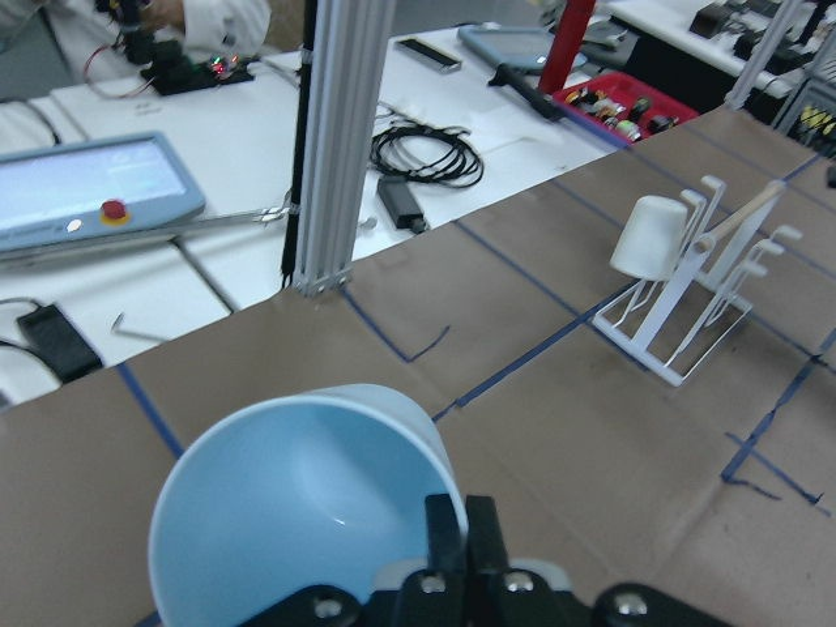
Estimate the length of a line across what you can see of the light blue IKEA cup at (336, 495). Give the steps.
Real size: about 7.4 cm
Endpoints: (150, 530), (451, 475)
Apparent size = sqrt((451 - 150)^2 + (530 - 475)^2) = 306 px
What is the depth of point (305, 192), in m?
0.62
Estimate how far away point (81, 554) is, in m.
0.46
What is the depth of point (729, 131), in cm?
132.3
